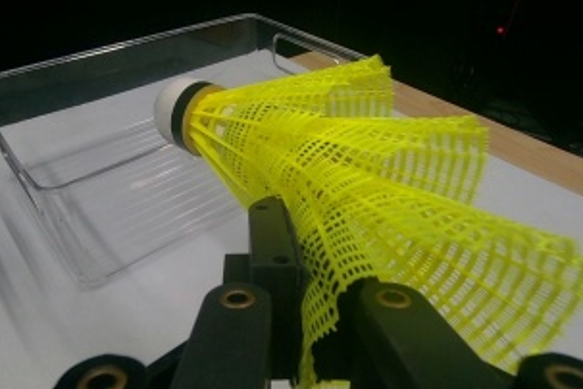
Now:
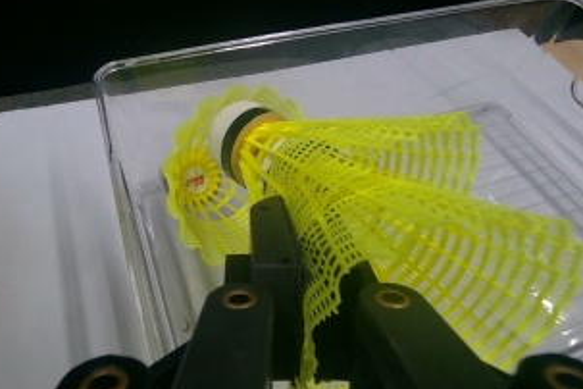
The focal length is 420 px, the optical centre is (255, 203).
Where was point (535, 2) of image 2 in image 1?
[235, 20]
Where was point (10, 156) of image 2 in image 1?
out of view
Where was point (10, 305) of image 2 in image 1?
out of view
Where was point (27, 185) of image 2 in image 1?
out of view
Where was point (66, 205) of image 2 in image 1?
out of view
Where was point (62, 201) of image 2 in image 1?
out of view
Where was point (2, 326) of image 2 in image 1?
out of view
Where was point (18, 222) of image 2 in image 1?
out of view
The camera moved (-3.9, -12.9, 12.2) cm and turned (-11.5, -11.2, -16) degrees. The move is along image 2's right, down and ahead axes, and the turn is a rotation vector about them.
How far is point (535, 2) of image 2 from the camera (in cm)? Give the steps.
Same point in image 1: (235, 20)
Lens distortion: small
Corrected for the turn = (235, 20) rotated by (11.5, 11.2, 16) degrees = (391, -82)
Disparity in x = 391 - 535 = -144 px
Pixels from centre = 391 - 255 = 136 px
Depth = (focal length · move right - pixels from centre · move ahead) / disparity = (420 · (-3.9) - 136 · 12.2) / (-144) = (-1638 - 1659.2) / (-144) = -3297.2 / (-144) = 22.9 cm
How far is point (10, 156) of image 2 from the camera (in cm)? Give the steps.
Same point in image 1: out of view, so can't triangulate
Depth ≈ 23.5 cm
